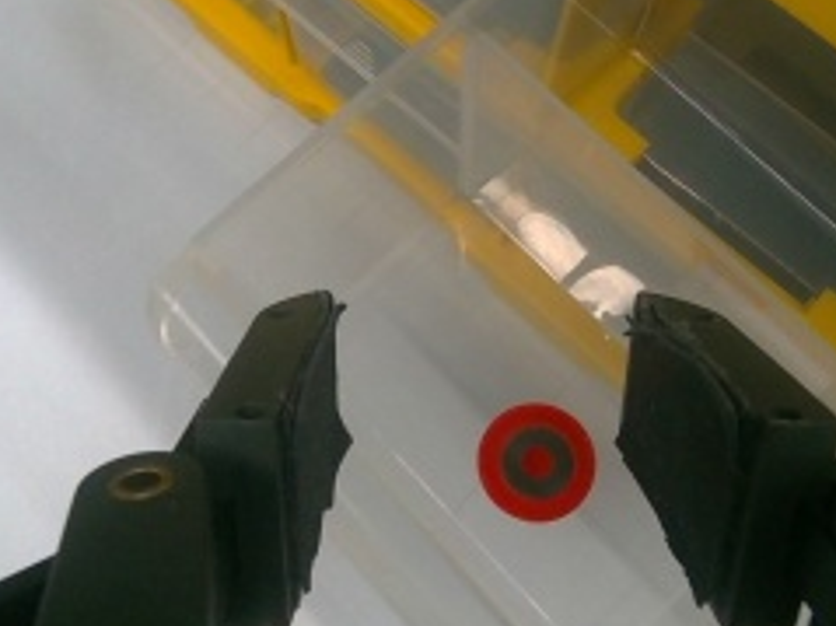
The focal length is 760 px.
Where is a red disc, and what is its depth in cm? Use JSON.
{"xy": [540, 466], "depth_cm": 18.7}
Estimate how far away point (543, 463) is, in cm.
18.7
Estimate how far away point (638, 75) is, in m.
0.218
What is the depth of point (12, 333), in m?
0.324
